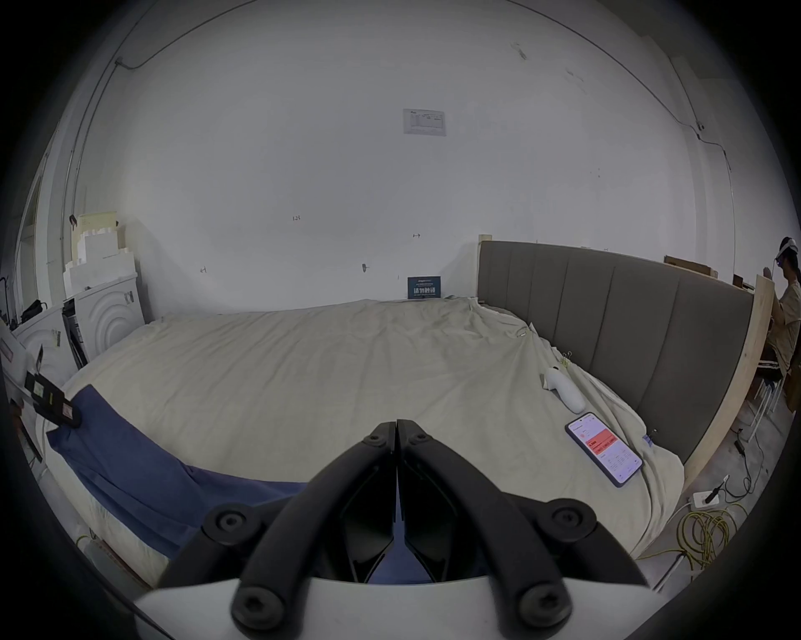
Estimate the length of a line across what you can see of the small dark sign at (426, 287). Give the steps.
Real span ≈ 17.5 cm
Opposite edges: (408, 288), (440, 287)
Span in the image = √((440 − 408)² + (288 − 287)²) = 32 px
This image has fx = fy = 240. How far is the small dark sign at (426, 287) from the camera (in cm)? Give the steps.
Depth = focal length × real span ÷ span in the image = 240 × 17.5 ÷ 32 = 131.2 cm
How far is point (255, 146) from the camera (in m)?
0.881
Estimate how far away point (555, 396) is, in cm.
41.8
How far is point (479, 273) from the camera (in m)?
1.111
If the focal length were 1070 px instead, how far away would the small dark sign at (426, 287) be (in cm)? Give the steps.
Depth = focal length × real span ÷ span in the image = 1070 × 17.5 ÷ 32 = 585.2 cm
